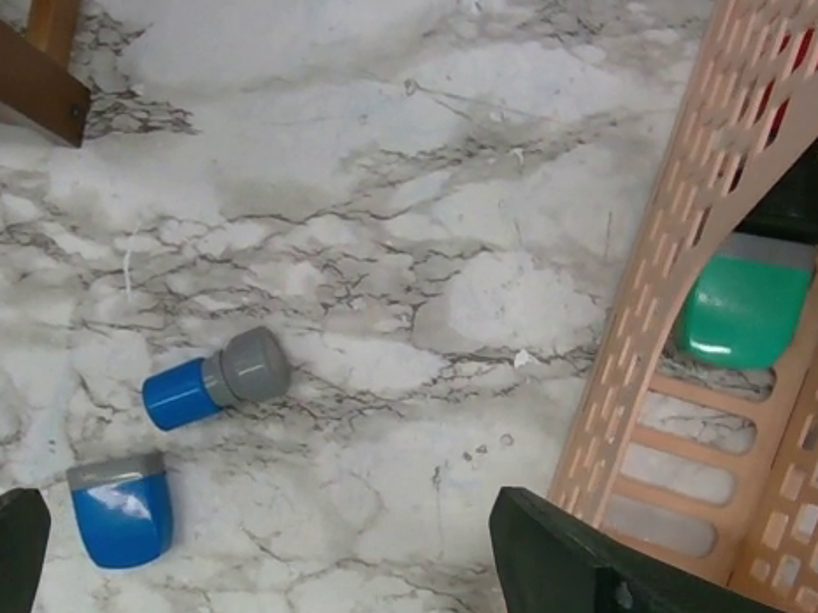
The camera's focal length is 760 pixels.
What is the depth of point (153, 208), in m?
0.37
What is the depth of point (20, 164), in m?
0.39
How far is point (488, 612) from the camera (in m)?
0.35
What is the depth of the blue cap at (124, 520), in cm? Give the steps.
Real size: about 5.1 cm
Endpoints: (114, 461), (132, 566)
Size in the image = sqrt((132 - 114)^2 + (566 - 461)^2) = 107 px
Distance from the camera = focal length * real size / size in the image = 760 * 5.1 / 107 = 36.2 cm
